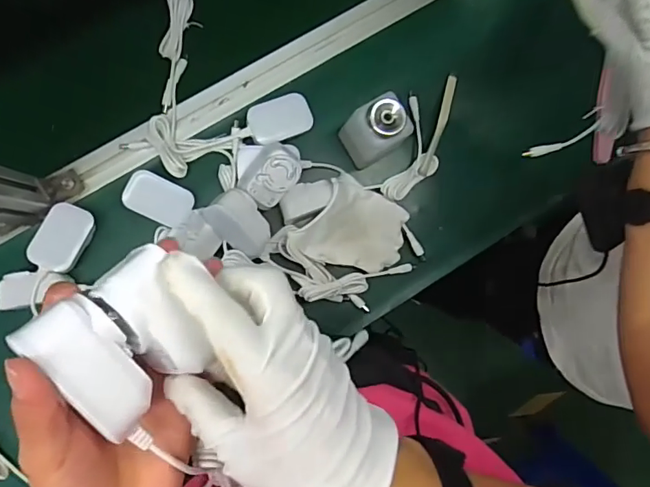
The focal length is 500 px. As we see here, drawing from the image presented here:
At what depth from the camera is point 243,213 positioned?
1.671ft

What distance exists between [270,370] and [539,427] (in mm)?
1324

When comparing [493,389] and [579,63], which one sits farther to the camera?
[493,389]

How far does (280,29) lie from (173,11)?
0.605ft

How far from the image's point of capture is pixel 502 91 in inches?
24.74

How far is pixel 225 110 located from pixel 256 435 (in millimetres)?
449

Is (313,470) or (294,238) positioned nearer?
(313,470)

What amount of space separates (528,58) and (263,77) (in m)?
0.321

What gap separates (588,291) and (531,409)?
2.964 feet

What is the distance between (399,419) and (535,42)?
18.24 inches

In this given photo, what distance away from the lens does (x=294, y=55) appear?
0.608 m

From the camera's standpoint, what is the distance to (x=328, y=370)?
0.251 meters

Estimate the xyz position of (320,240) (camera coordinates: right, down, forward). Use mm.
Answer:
(-5, -4, 573)

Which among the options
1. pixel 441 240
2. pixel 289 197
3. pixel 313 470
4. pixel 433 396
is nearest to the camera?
pixel 313 470

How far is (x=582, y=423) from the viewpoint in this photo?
1.254 metres

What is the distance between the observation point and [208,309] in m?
0.233

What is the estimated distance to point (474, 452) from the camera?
0.444m

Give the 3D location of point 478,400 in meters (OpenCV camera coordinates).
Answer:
(0.439, 0.449, 1.447)

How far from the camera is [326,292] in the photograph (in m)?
0.566

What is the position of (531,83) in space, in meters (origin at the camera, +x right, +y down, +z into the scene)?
(0.252, -0.195, 0.609)

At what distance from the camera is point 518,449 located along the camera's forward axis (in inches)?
53.82

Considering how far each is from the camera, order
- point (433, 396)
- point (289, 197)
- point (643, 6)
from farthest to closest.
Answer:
point (289, 197) > point (433, 396) > point (643, 6)

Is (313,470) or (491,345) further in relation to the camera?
(491,345)
